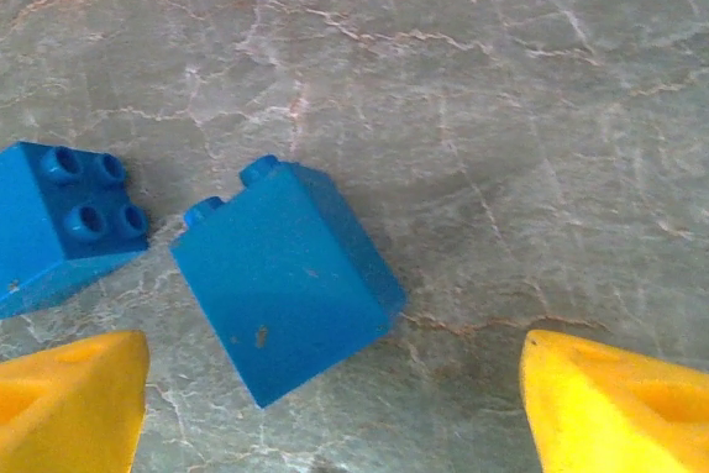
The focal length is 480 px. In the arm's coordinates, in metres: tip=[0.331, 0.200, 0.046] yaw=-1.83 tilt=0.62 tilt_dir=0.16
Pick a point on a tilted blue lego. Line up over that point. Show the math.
Tilted blue lego: at (285, 276)
Where the gripper would land: (335, 354)
Offset right in the picture: about -0.008 m
Offset up in the picture: about 0.015 m
Picture right, in the arm's axes = (cos(yaw), sin(yaw)) = (cos(-1.83), sin(-1.83)) = (-0.256, -0.967)
Picture up, in the arm's axes = (-sin(yaw), cos(yaw)) = (0.967, -0.256)
Move = offset right * picture right + offset up * picture up = -0.008 * (-0.256, -0.967) + 0.015 * (0.967, -0.256) = (0.017, 0.004) m
Target = tip + move = (0.331, 0.200) + (0.017, 0.004) = (0.348, 0.204) m
Length of the move = sqrt(0.017^2 + 0.004^2) = 0.017 m
Lined up before moving (within 0.02 m)? 0.017 < 0.02, so yes
